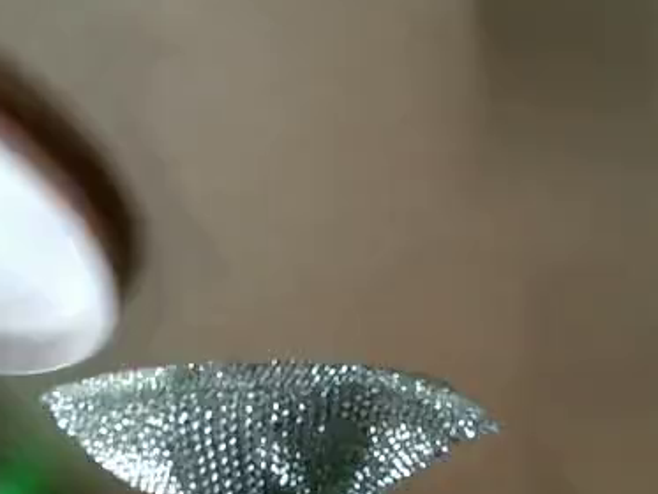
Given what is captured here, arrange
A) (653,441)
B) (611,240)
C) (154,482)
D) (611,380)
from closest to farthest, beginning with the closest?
1. (154,482)
2. (611,240)
3. (611,380)
4. (653,441)

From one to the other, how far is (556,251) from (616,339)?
0.195ft

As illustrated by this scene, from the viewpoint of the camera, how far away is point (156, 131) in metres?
0.236

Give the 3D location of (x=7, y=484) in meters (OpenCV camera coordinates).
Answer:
(-0.248, 0.183, 0.513)

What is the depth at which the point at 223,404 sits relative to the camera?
0.123 metres

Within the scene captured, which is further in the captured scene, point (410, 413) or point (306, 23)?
point (306, 23)

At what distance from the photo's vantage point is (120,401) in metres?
0.127

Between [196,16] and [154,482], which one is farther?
[196,16]

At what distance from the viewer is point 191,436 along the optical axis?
12.2cm

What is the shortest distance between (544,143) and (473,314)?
0.090 m

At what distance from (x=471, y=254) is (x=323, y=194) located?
0.060 metres

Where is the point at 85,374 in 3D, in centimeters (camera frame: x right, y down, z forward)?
(-13.5, 7.1, 37.2)

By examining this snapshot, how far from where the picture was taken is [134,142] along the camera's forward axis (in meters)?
0.241

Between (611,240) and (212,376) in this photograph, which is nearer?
(212,376)

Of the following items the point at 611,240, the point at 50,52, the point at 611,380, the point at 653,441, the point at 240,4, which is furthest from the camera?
the point at 653,441

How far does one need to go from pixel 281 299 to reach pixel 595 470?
0.652ft

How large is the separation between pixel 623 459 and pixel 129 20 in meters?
0.309

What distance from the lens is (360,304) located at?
0.287 metres

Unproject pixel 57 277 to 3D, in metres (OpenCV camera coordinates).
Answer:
(-0.119, 0.014, 0.296)

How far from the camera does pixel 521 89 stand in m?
0.203

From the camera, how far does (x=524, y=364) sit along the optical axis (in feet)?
0.987

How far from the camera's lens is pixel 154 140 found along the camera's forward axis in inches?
9.40

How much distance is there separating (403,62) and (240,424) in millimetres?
123
